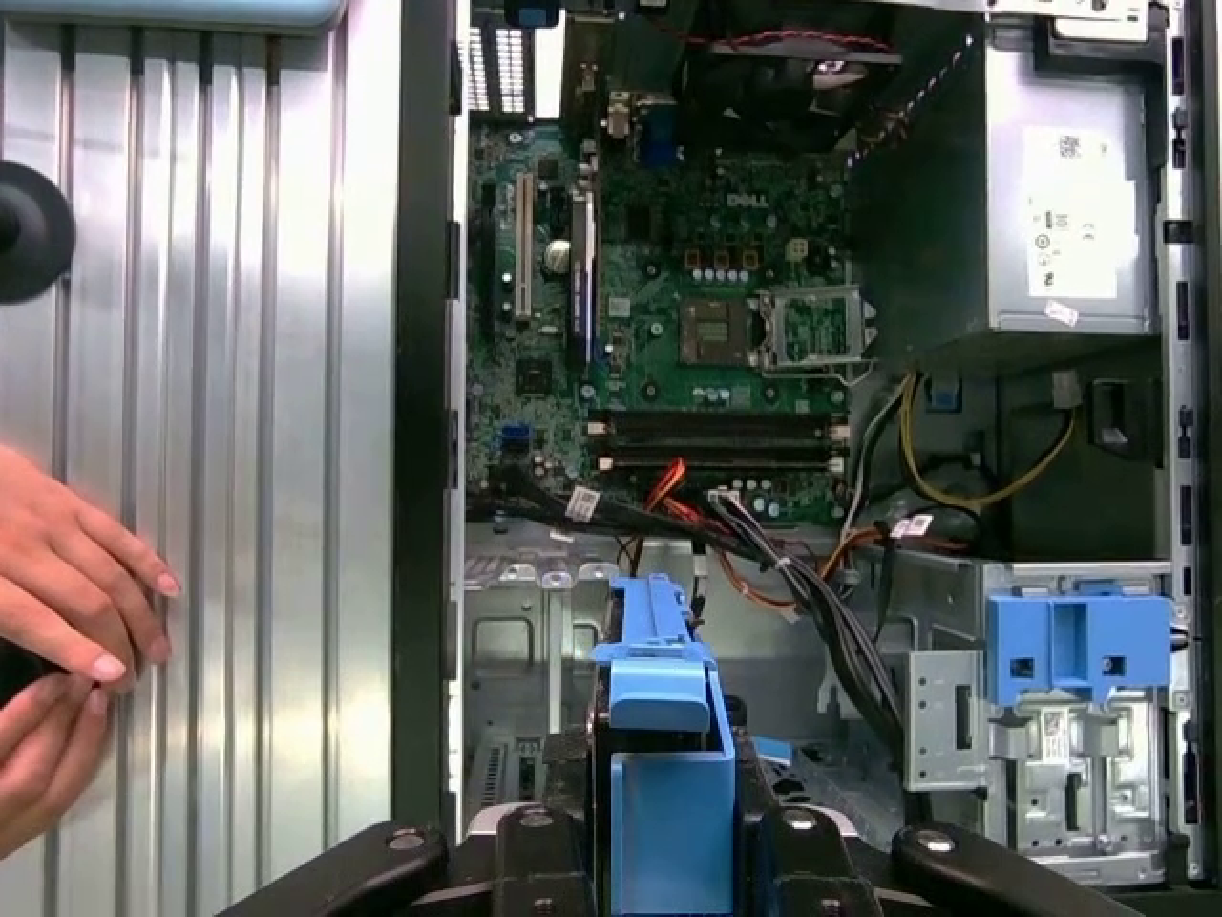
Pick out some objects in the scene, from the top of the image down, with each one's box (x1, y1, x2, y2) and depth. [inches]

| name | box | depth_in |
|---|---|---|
| black computer fan | [674, 0, 899, 153] | 14.0 |
| green motherboard | [466, 126, 871, 523] | 18.3 |
| blue drive bracket | [594, 575, 735, 917] | 5.0 |
| blue drive bracket | [985, 583, 1172, 707] | 12.8 |

